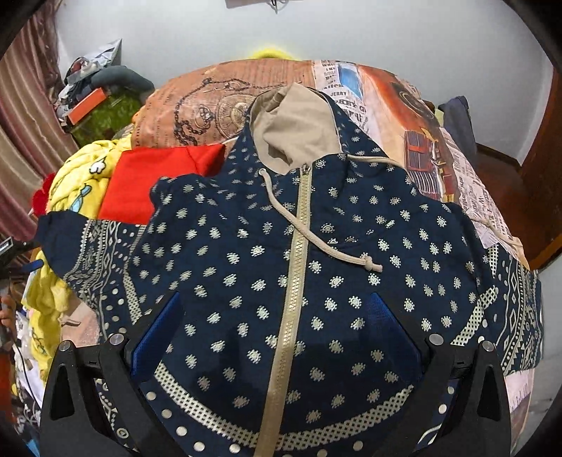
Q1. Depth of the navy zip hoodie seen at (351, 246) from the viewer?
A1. 18.2 cm

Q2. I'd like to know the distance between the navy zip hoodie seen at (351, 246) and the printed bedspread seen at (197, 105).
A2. 43.0 cm

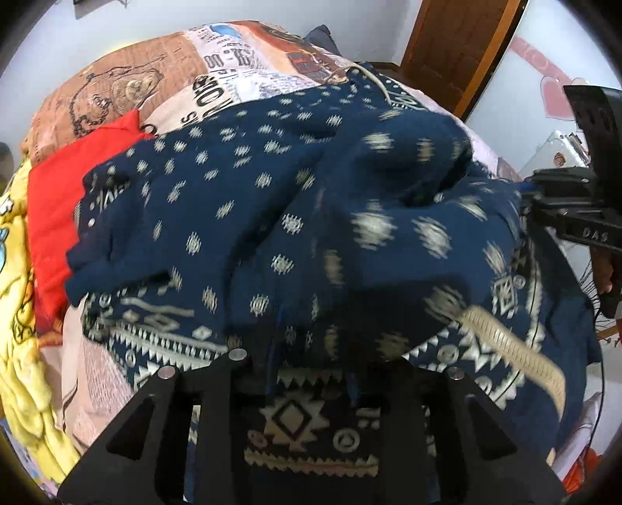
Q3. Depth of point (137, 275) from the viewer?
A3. 13.6 cm

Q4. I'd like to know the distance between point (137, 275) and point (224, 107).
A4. 21.6 cm

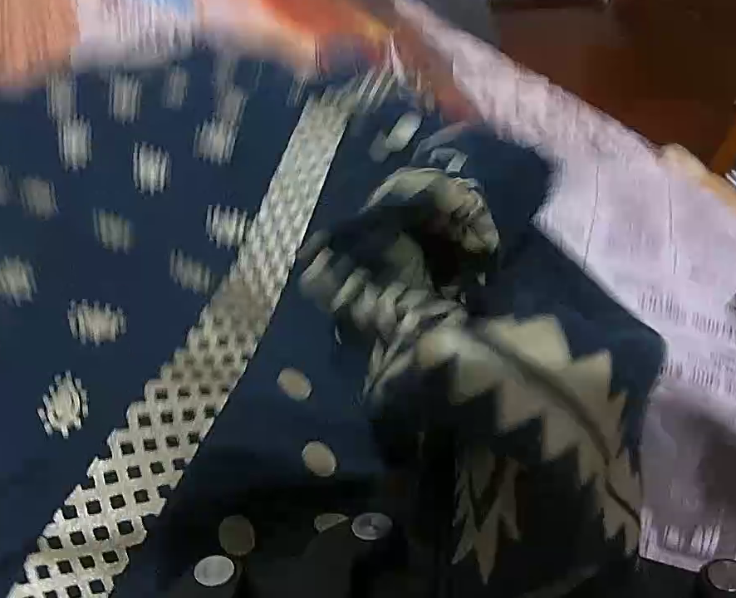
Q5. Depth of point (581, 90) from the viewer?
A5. 137.7 cm

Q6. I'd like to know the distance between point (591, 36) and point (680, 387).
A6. 190.7 cm

